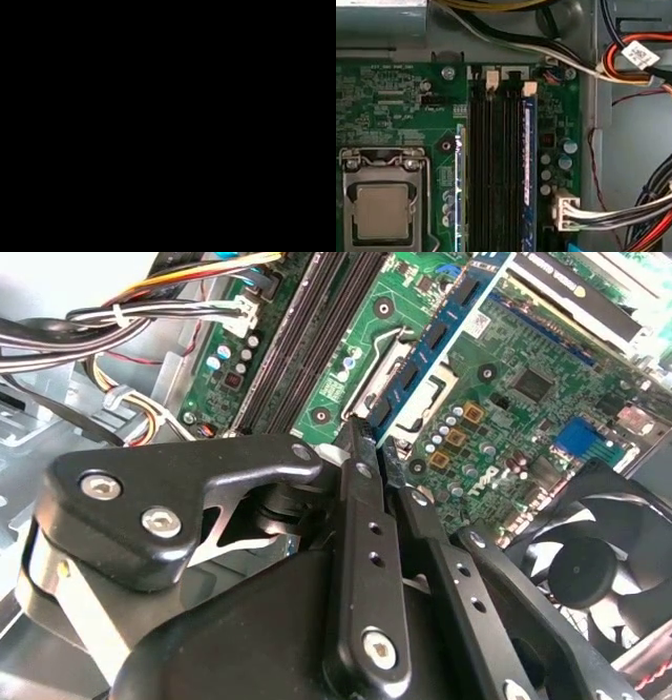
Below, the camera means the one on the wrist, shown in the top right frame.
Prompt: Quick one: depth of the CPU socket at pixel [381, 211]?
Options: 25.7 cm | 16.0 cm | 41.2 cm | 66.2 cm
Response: 25.7 cm

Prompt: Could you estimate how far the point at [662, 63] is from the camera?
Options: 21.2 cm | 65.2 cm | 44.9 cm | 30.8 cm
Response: 21.2 cm

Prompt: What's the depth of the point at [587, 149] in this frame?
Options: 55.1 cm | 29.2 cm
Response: 29.2 cm

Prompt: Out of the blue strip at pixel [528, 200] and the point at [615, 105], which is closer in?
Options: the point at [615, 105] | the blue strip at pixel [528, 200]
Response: the blue strip at pixel [528, 200]

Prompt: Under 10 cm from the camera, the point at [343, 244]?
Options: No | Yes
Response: No

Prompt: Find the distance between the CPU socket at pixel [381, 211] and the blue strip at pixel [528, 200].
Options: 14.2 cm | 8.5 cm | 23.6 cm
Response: 8.5 cm

